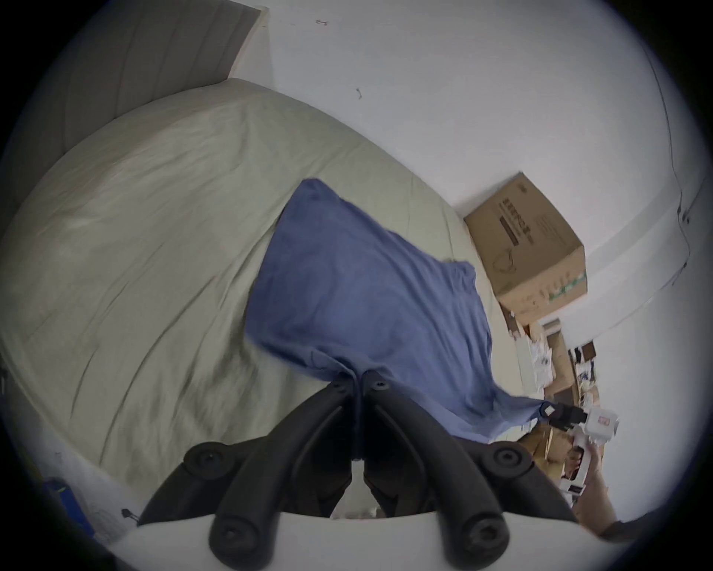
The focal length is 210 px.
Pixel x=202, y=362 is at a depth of 16.7cm.
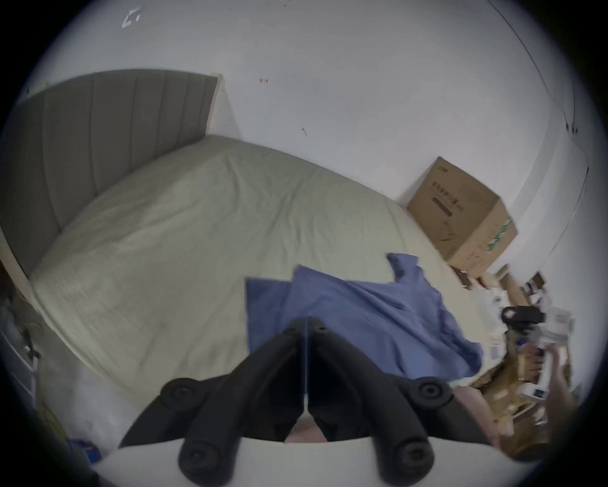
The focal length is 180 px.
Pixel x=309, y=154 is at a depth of 103.7cm.
